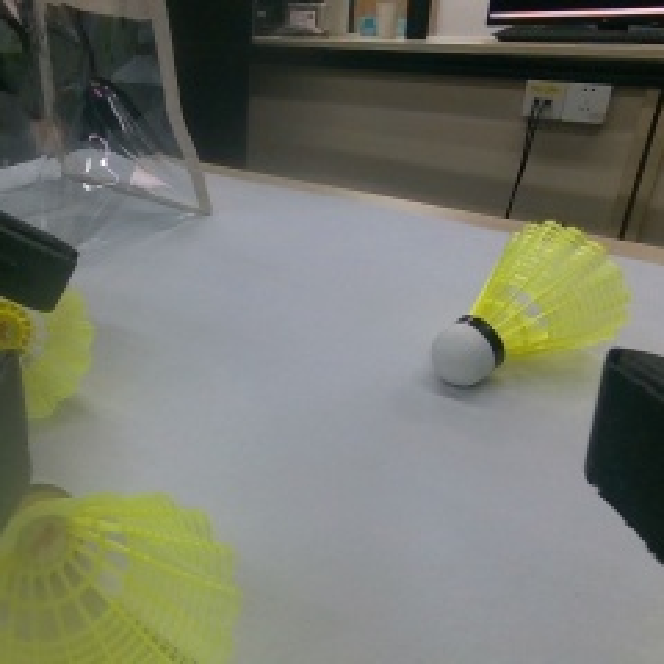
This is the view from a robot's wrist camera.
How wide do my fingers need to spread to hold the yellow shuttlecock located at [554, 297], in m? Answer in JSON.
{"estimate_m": 0.069}
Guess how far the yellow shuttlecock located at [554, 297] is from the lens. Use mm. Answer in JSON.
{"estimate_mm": 251}
